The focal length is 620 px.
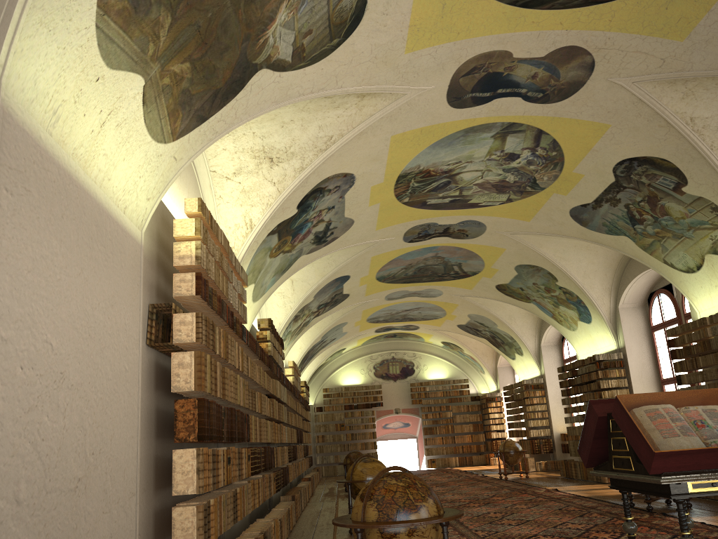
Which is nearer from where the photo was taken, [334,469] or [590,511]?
[590,511]

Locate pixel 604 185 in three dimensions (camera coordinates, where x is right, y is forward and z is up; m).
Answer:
(5.55, 14.04, 2.17)

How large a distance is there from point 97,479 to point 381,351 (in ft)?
105

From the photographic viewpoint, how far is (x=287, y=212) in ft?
39.9

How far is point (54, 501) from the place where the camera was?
456 centimetres

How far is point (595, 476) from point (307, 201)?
12998 millimetres

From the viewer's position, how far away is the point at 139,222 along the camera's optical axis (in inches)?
274

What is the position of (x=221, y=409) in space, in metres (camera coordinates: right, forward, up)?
(-1.83, 8.31, -1.70)

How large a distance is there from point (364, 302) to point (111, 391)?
1962cm

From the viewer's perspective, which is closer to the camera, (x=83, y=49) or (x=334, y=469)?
(x=83, y=49)

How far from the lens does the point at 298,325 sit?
21378 mm

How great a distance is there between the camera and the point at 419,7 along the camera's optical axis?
8.27 metres

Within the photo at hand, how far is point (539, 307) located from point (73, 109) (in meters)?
20.2

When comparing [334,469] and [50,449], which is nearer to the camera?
[50,449]

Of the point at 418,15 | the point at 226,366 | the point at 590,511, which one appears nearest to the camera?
the point at 418,15

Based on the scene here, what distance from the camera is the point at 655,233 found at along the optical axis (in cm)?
1474

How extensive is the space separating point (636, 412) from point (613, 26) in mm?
6139

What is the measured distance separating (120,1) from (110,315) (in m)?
2.77

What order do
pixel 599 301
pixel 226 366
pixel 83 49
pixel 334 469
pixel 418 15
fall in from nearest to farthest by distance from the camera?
1. pixel 83 49
2. pixel 418 15
3. pixel 226 366
4. pixel 599 301
5. pixel 334 469

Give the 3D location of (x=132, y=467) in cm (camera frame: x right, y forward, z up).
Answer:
(-230, 629, -187)

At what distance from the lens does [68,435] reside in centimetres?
486

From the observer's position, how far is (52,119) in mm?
4853

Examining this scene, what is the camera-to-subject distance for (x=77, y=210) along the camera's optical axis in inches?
209
